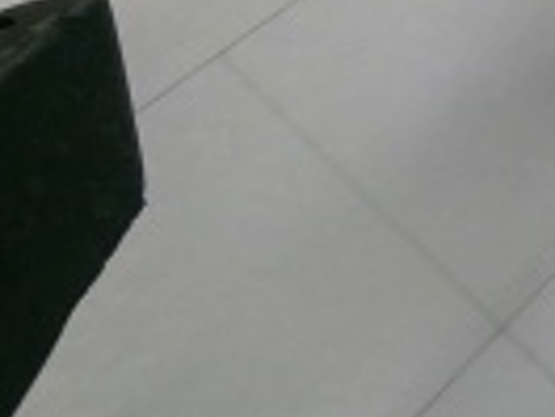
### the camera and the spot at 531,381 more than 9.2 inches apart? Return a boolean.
false

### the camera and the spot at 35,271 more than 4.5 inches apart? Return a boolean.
false

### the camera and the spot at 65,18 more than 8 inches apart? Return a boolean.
false

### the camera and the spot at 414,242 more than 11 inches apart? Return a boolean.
false

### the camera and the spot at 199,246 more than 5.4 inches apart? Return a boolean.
true

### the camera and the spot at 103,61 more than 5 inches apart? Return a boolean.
false

